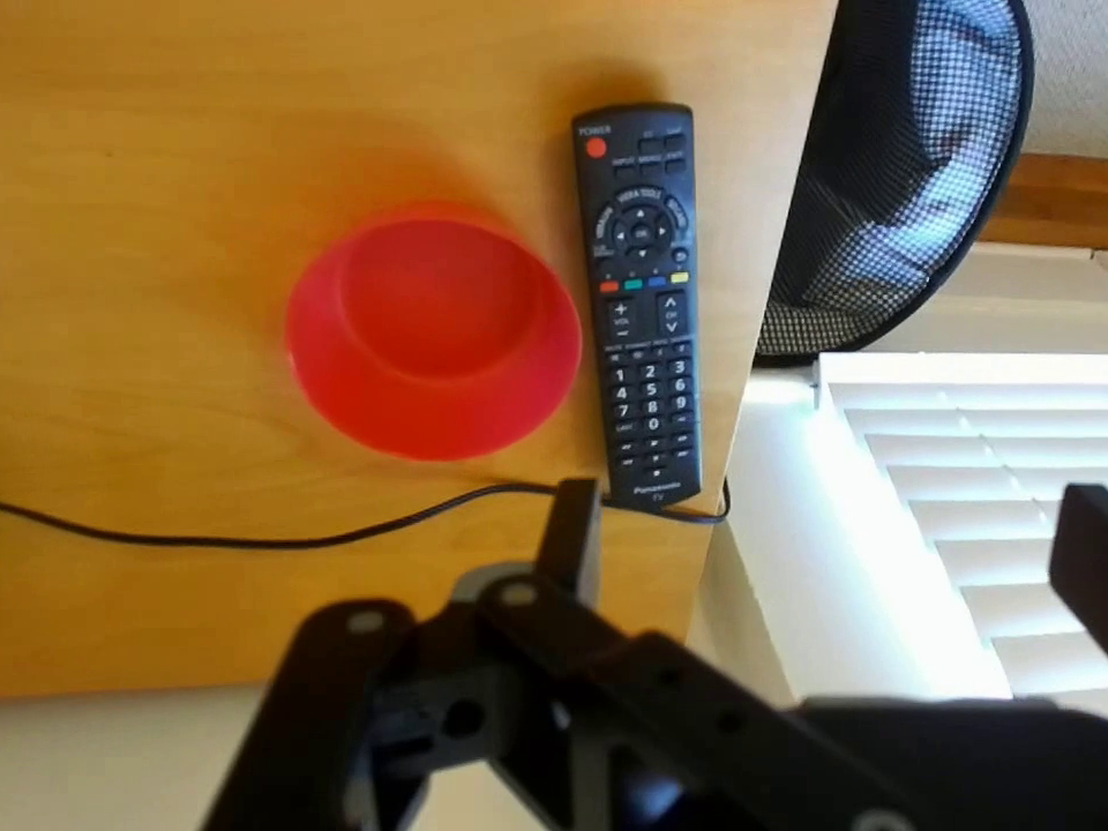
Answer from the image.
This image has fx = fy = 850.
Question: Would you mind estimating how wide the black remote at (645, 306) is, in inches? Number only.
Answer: 1.9

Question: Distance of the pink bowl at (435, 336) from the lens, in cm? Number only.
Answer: 40.0

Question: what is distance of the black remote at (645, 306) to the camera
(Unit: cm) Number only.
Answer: 38.6

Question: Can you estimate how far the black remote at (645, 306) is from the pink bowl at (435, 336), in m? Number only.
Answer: 0.101

